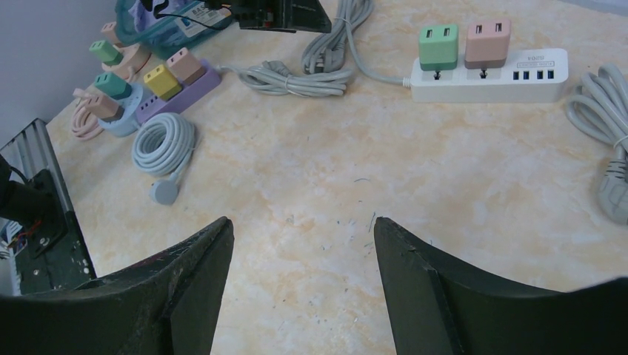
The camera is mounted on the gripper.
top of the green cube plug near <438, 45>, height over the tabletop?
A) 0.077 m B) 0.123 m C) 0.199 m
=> A) 0.077 m
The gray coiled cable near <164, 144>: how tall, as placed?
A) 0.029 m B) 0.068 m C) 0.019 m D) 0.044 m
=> D) 0.044 m
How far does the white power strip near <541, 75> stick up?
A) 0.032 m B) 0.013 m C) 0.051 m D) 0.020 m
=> A) 0.032 m
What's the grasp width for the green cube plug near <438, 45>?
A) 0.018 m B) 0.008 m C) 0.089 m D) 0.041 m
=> D) 0.041 m
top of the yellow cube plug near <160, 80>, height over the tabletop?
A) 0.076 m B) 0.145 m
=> A) 0.076 m
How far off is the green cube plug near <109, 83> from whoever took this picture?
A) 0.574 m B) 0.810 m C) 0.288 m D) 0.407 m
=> A) 0.574 m
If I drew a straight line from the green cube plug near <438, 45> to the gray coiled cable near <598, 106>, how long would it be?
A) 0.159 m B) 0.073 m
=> A) 0.159 m
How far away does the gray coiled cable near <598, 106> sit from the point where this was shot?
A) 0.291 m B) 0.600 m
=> A) 0.291 m
